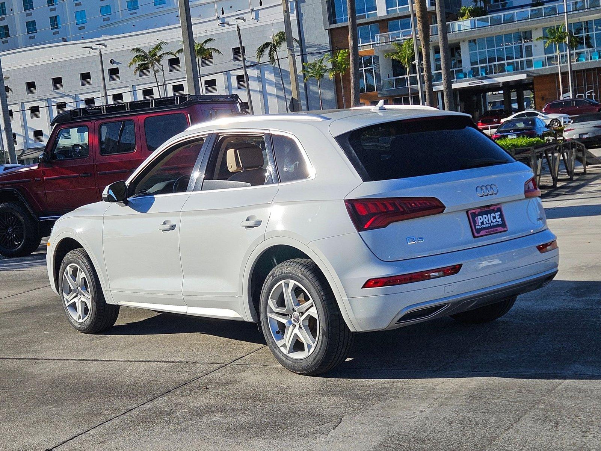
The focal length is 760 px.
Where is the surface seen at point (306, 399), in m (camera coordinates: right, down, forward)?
(0.04, 1.06, 4.66)

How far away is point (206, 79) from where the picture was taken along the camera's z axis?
247ft

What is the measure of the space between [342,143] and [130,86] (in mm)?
77707

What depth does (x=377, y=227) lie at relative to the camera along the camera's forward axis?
4551 millimetres

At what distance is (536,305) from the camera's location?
643cm

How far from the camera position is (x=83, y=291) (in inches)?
274

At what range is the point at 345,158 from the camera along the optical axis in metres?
4.86

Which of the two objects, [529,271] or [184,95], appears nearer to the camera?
[529,271]

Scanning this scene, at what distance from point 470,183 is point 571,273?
323cm

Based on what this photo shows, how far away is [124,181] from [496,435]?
3905 mm

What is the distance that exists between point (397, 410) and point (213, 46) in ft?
240

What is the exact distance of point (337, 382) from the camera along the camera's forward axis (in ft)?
16.3

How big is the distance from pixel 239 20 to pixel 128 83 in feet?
46.0

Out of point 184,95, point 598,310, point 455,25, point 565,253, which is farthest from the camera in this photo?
point 455,25

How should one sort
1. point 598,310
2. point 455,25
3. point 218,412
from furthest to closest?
1. point 455,25
2. point 598,310
3. point 218,412

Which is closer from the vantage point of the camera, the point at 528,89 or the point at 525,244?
the point at 525,244

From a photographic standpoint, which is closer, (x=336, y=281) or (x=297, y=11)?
(x=336, y=281)

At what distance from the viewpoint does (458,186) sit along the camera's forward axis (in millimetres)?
4762

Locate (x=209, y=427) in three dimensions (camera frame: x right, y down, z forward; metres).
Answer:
(-0.52, 1.15, 4.33)

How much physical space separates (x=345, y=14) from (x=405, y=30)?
7035 mm

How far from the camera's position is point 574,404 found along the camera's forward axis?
13.3ft

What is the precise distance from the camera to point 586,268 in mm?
7648

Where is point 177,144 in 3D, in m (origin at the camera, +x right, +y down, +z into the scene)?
(-1.00, -0.66, 6.20)
